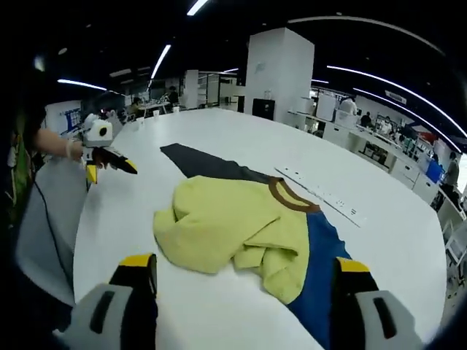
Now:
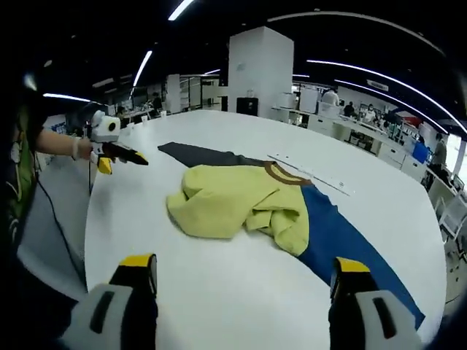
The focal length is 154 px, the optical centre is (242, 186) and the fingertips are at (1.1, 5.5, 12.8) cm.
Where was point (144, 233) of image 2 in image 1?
[128, 251]
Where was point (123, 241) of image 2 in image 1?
[107, 256]
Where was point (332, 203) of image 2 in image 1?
[339, 238]
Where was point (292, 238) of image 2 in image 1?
[284, 283]
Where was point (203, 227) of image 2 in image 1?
[188, 257]
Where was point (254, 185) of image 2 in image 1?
[252, 209]
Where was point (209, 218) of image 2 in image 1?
[195, 247]
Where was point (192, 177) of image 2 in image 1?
[185, 192]
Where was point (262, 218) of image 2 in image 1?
[253, 255]
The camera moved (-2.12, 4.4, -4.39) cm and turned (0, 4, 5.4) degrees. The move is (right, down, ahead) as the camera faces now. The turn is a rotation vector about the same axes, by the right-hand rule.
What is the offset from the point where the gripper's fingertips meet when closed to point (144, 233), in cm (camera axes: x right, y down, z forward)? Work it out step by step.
Same point in image 1: (128, 251)
Lens distortion: too large to triangulate
Estimated depth ≈ 22.1 cm
Right of the camera ≈ -17.2 cm
Down from the camera ≈ 8.3 cm
From the fingertips = (right, down, depth) - fingertips = (-17.2, 8.3, 22.1) - (1.1, 5.5, 12.8) = (-18.3, 2.8, 9.3) cm
Is that point where the fingertips would close? no
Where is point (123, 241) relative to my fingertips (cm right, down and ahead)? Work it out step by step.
Same point in image 1: (107, 256)
Lens distortion: too large to triangulate
Estimated depth ≈ 19.8 cm
Right of the camera ≈ -20.8 cm
Down from the camera ≈ 9.7 cm
From the fingertips = (right, down, depth) - fingertips = (-20.8, 9.7, 19.8) - (1.1, 5.5, 12.8) = (-21.9, 4.2, 7.0) cm
Is that point where the fingertips would close? no
